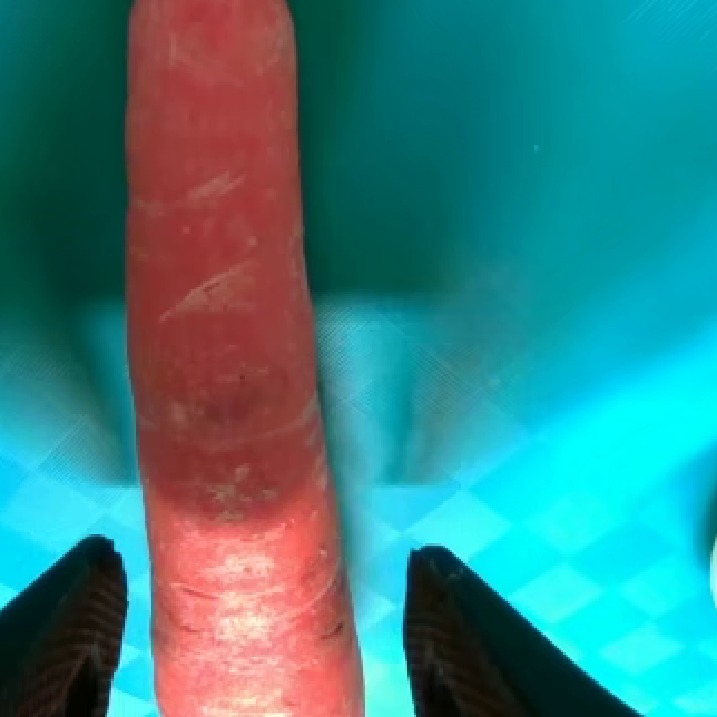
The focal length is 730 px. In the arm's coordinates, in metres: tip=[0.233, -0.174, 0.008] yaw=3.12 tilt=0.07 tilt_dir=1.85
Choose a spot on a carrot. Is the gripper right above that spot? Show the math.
Carrot: pixel (252, 615)
Where the gripper would land: (259, 574)
Error right in the picture ~ -0.001 m
Error up in the picture ~ 0.005 m (as if seen from straight overhead; perspective puts the point's pixel below the landing spot)
Picture right, in the arm's axes = (cos(yaw), sin(yaw)) = (cos(3.12), sin(3.12)) = (-1.000, 0.022)
Picture up, in the arm's axes = (-sin(yaw), cos(yaw)) = (-0.022, -1.000)
Move = error right * picture right + error up * picture up = -0.001 * (-1.000, 0.022) + 0.005 * (-0.022, -1.000) = (0.001, -0.005) m
Goal = tip + move = (0.233, -0.174) + (0.001, -0.005) = (0.234, -0.179) m
Distance to move = sqrt(0.001**2 + (-0.005)**2) = 0.005 m
Lined up (within 0.02 m)? 0.005 < 0.02, so yes
